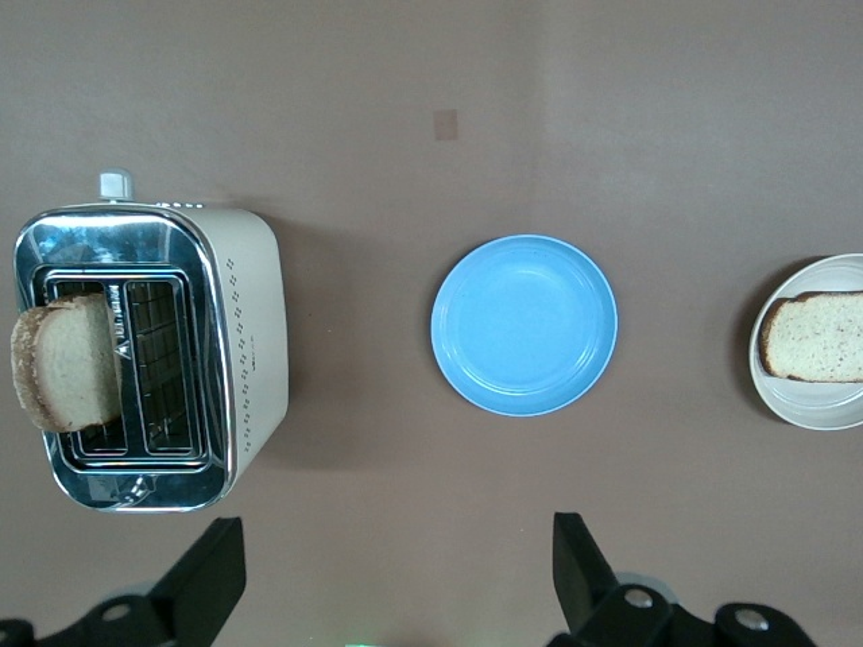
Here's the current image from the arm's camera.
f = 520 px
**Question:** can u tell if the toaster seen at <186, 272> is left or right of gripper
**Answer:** Left!

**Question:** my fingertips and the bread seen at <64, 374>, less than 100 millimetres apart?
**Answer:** No.

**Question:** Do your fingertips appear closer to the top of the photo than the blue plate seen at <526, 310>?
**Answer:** No.

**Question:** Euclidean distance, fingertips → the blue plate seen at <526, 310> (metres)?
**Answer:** It measures 0.427 metres.

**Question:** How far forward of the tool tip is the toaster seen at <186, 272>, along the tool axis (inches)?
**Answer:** 8.9 inches.

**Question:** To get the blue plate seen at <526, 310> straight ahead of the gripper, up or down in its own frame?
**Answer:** Move up.

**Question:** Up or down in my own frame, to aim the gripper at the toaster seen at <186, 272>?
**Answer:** Shift up.

